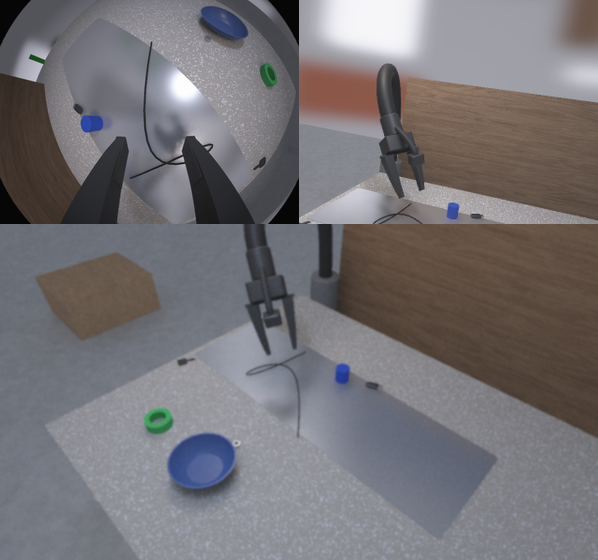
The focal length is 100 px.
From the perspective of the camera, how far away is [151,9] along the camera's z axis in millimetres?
178

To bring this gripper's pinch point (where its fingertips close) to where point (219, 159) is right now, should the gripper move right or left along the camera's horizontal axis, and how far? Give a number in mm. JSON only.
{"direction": "right", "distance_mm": 114}

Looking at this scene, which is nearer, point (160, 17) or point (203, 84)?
point (203, 84)

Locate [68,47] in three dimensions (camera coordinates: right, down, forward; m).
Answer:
(-0.325, -0.258, 0.254)

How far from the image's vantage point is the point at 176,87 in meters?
0.15

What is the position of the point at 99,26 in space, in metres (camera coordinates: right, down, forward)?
(-0.163, -0.277, 0.215)

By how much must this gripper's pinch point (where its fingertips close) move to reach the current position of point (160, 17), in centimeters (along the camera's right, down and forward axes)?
(2.1, -25.7, 8.9)

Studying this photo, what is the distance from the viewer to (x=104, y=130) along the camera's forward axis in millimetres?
182

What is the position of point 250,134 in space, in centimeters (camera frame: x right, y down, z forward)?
(18.7, 4.1, 11.9)

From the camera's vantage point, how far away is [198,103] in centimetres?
14.6

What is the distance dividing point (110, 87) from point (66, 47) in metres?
0.35

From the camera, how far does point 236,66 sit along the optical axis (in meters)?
0.13

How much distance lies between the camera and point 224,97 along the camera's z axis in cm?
13.7

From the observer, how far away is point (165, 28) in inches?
6.52

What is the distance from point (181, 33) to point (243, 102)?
0.585 ft

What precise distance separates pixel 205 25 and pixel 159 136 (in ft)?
0.86

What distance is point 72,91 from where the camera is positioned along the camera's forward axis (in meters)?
0.21

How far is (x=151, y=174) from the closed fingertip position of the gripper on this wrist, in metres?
0.11

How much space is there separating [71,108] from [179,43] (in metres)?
0.29

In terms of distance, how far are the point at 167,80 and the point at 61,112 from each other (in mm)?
310

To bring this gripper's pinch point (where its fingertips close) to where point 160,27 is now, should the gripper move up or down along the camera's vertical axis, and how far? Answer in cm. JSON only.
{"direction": "up", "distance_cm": 21.4}

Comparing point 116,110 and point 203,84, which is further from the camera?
point 116,110

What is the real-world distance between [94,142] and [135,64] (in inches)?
6.99

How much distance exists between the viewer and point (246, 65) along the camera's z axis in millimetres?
123
